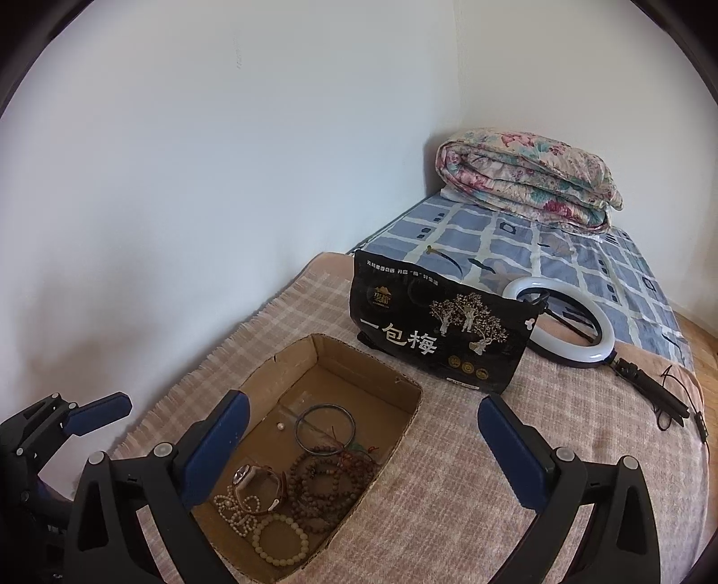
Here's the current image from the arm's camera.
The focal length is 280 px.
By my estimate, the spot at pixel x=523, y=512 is 8.0 in from the camera.
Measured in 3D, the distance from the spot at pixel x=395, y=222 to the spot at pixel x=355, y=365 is 24.5 in.
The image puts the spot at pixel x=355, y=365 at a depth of 13.2 in.
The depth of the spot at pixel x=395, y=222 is 32.9 in.
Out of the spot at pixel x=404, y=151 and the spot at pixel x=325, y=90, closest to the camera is the spot at pixel x=325, y=90.
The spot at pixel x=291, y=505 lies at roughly 9.0 in from the camera.
